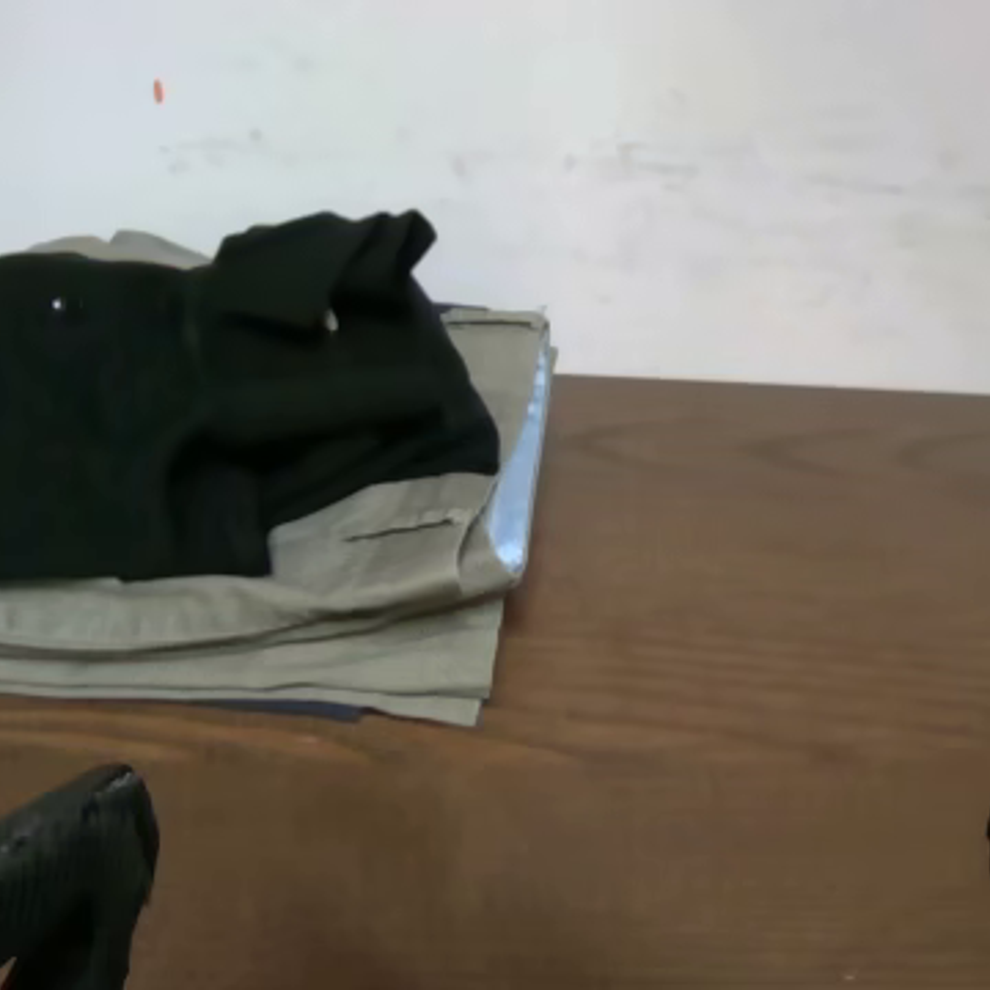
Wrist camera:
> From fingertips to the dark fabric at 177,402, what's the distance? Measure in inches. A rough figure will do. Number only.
11
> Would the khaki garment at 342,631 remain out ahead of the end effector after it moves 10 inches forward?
No
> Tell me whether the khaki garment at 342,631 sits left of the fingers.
Yes
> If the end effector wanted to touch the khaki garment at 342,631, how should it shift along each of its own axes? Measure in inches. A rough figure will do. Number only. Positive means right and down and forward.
(-3, 4, 8)
